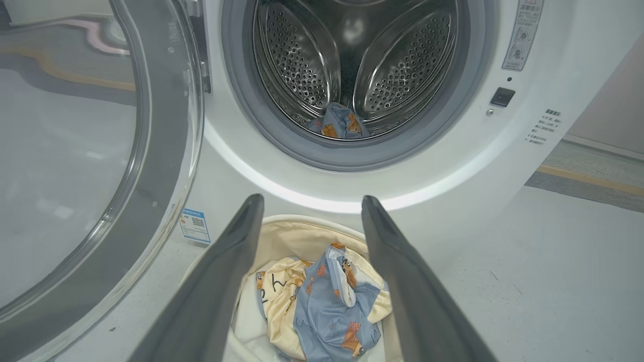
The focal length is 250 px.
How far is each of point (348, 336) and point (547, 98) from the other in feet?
1.371

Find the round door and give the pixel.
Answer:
(65, 165)

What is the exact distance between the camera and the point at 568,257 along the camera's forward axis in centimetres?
78.9

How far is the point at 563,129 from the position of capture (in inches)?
12.12

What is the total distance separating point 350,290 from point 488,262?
1.823 ft

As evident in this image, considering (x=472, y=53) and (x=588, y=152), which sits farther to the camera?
(x=588, y=152)

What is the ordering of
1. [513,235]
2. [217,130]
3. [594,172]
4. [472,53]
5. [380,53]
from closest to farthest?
[472,53], [217,130], [380,53], [513,235], [594,172]

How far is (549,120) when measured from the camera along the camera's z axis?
303mm

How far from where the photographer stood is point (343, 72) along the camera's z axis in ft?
2.239

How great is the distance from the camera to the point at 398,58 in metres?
0.631

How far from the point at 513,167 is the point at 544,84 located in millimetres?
118

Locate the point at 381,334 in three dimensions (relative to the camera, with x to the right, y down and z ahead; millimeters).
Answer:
(96, 254, 390)

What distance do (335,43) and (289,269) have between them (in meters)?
0.562

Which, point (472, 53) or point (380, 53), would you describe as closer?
point (472, 53)

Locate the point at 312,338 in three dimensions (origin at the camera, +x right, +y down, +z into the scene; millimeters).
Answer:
(-12, 250, 375)

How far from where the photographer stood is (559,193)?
110.0 centimetres

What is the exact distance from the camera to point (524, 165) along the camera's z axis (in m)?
0.344

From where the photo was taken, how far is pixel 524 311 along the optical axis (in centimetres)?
60.8
